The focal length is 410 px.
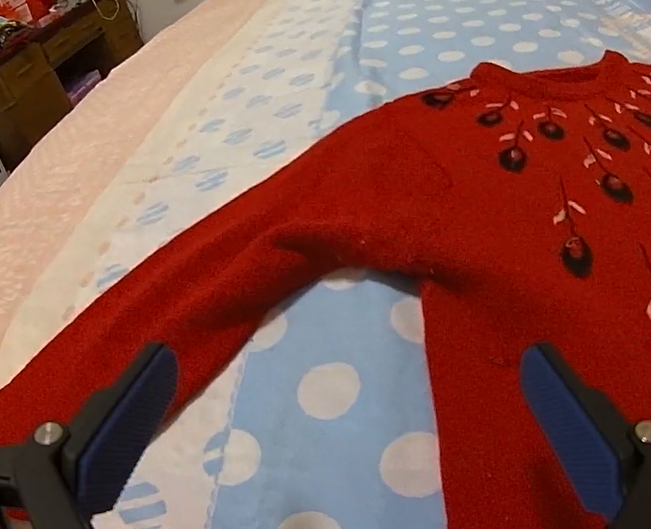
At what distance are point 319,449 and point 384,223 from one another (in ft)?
0.42

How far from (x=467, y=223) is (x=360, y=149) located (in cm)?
11.3

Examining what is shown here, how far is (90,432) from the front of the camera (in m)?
0.07

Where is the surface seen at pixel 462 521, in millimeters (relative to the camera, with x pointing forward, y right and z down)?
(133, 52, 103)

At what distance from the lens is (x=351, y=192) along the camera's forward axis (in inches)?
10.31

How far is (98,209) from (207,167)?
11.9 cm

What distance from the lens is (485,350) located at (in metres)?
0.17

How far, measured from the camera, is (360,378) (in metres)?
0.19

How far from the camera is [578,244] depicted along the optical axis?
0.19 metres

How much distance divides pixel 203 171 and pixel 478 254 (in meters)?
0.25

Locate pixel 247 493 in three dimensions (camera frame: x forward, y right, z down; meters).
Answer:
(0.165, -0.036, 0.106)

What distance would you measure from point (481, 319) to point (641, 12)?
24.76 inches

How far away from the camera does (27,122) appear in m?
1.30

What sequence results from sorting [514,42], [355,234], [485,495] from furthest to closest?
[514,42]
[355,234]
[485,495]

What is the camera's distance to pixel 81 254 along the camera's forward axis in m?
0.31

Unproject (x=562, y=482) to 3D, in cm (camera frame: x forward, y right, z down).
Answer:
(12.7, 9.2, 9.0)

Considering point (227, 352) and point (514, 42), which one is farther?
point (514, 42)

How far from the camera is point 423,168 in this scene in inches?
10.37

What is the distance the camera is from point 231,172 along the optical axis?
0.34 m

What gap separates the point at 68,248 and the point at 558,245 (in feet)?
1.25

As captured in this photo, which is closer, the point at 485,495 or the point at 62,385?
the point at 485,495

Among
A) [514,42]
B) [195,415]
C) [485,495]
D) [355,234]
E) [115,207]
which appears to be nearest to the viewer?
[485,495]

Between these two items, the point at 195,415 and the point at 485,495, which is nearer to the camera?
the point at 485,495
